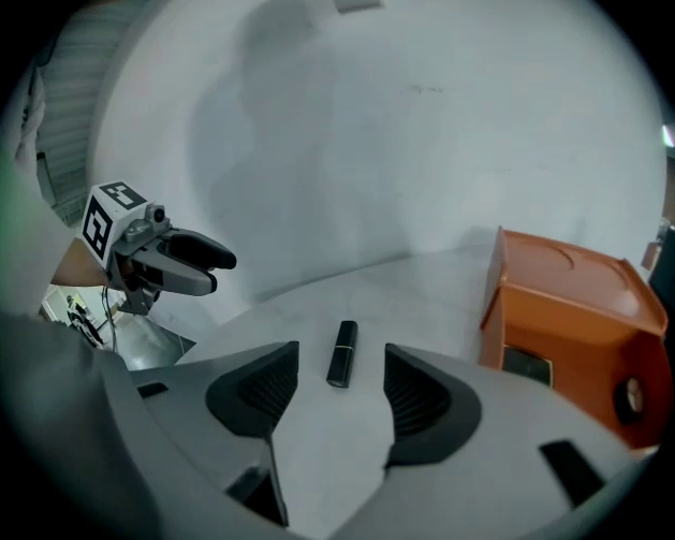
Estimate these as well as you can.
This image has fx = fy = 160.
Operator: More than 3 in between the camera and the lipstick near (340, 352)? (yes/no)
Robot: yes
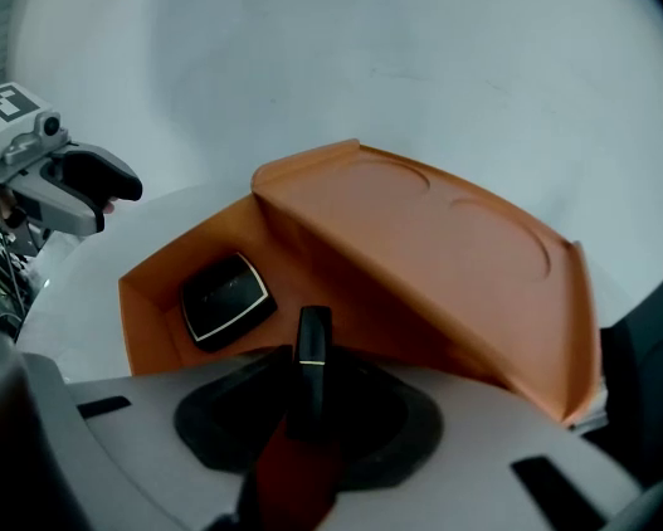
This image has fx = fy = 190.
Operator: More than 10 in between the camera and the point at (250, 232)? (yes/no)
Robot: no
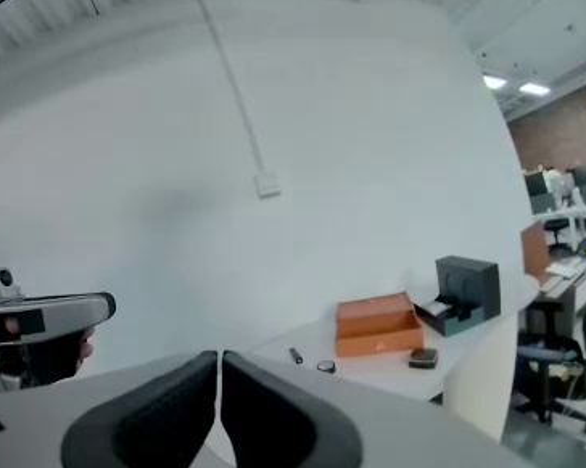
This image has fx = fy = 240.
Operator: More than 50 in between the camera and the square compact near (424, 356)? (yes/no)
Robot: no
